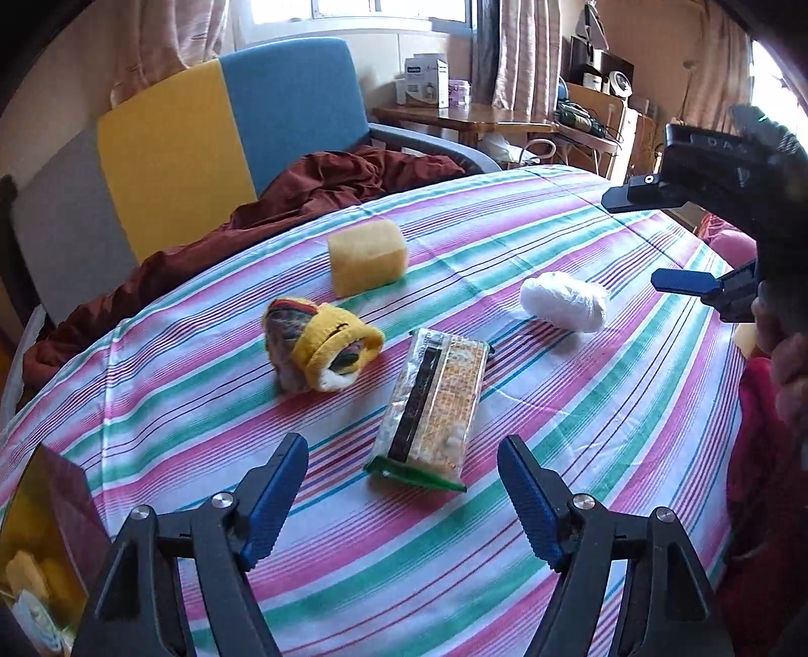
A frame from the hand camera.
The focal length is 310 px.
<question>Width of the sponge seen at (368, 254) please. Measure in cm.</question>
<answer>6.4 centimetres</answer>
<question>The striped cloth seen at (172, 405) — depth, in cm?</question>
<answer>18.7 centimetres</answer>
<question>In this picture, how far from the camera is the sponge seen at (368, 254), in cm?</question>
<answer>23.8 centimetres</answer>
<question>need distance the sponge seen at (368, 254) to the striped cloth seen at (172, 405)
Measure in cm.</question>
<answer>19.7 centimetres</answer>
